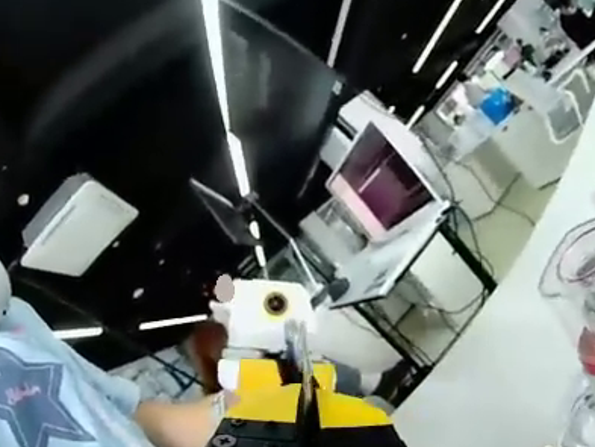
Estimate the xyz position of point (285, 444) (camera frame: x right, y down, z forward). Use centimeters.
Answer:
(-0.4, 5.5, 6.6)

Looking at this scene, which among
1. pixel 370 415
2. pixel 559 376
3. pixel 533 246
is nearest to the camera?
pixel 370 415

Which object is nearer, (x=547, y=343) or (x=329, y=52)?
(x=547, y=343)

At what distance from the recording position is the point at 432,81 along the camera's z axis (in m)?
4.257

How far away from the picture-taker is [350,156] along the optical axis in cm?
78.2

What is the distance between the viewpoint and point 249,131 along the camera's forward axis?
1.010m

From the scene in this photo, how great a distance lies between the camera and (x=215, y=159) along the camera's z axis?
3126mm

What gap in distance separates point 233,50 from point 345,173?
434 millimetres

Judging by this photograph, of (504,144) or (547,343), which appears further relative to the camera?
(504,144)

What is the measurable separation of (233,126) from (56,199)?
1.797 m

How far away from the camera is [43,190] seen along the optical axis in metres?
1.899

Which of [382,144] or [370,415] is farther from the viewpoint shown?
[382,144]

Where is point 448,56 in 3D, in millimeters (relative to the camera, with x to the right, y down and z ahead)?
(2328, -2655, 4127)

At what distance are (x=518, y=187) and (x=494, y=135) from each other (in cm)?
82.2

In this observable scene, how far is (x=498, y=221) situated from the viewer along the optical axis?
2729mm

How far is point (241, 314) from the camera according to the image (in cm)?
26.6

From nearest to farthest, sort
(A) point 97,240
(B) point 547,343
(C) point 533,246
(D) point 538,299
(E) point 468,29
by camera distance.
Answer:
1. (B) point 547,343
2. (D) point 538,299
3. (C) point 533,246
4. (A) point 97,240
5. (E) point 468,29

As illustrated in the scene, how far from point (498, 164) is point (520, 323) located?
3230 mm

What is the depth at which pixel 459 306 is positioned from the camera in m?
1.774

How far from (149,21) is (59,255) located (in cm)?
190.7

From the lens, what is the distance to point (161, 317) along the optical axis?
13.689ft

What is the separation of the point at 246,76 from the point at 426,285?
1.564 meters

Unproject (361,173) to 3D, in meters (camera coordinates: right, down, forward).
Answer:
(0.158, -0.126, 0.784)
